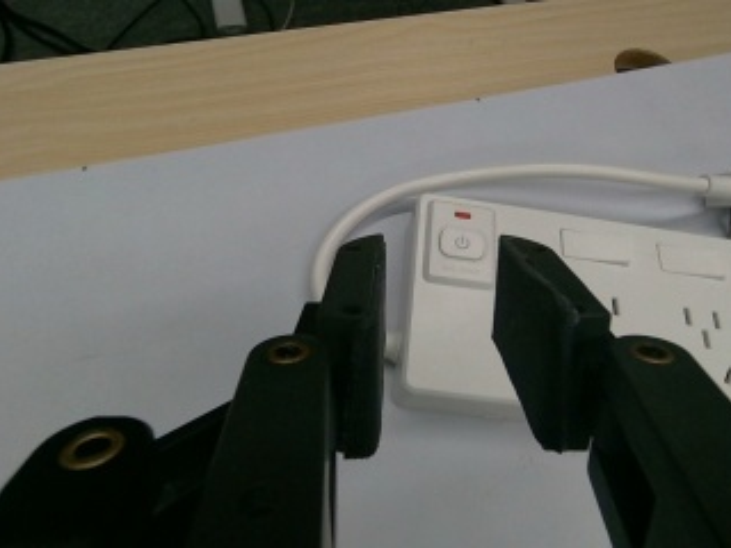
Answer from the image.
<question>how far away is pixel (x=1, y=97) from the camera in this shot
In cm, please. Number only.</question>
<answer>27.9</answer>
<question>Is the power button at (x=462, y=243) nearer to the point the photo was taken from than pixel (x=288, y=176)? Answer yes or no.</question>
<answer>yes</answer>
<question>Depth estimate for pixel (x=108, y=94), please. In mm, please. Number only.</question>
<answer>285</answer>
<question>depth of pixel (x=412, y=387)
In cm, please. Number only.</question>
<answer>17.6</answer>
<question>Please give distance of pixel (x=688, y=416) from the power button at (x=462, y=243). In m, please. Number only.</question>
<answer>0.143</answer>
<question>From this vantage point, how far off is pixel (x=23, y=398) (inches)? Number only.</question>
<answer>7.4</answer>
